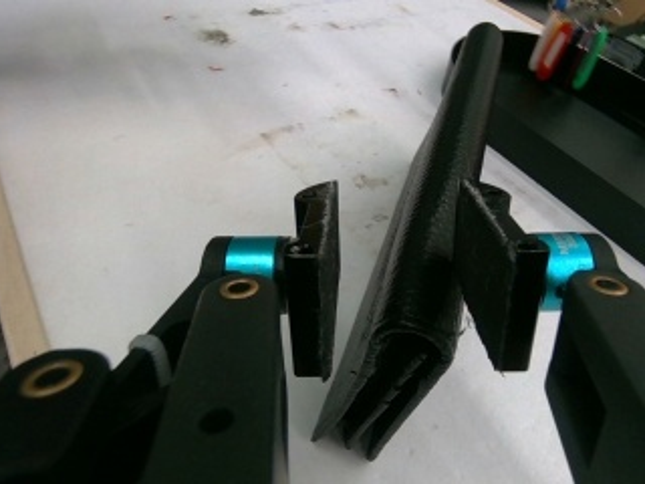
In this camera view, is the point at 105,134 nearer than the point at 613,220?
No

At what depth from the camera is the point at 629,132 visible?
333 millimetres

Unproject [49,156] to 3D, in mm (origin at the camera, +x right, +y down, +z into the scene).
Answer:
(-152, -48, 259)

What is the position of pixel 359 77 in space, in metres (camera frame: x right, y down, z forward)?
(0.031, -0.133, 0.352)

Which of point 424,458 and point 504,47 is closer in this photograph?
point 424,458

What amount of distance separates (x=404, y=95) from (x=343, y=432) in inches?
10.37

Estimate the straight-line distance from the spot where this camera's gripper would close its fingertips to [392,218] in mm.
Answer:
134

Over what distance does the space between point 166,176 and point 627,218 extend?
26.4cm

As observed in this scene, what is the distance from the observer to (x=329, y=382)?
180mm

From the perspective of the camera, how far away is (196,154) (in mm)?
270

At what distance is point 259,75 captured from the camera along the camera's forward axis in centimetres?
34.0

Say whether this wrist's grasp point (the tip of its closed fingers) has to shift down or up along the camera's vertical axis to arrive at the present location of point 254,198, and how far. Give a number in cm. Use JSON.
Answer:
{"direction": "up", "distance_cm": 3.0}

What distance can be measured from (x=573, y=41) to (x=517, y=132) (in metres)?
0.124

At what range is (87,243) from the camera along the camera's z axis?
0.720 ft

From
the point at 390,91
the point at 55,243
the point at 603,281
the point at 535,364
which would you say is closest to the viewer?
the point at 603,281

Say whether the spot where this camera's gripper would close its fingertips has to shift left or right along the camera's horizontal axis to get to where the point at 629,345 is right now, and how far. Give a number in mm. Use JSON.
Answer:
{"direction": "right", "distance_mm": 23}

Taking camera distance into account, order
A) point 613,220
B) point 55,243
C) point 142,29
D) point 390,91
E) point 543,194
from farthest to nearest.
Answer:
point 142,29 > point 390,91 > point 543,194 > point 613,220 > point 55,243

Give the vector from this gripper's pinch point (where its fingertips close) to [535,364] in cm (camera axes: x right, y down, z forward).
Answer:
(7.8, 4.9, 8.0)

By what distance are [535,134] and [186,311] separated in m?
0.259

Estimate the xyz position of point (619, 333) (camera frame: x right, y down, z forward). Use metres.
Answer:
(0.043, 0.013, 0.059)

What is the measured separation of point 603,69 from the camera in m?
0.350

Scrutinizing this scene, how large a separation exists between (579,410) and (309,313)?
0.164 ft

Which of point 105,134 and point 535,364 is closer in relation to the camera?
point 535,364

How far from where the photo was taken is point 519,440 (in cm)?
16.8

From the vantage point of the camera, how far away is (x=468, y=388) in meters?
0.181

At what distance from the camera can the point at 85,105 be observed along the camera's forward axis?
294 millimetres

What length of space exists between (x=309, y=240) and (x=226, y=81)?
278mm
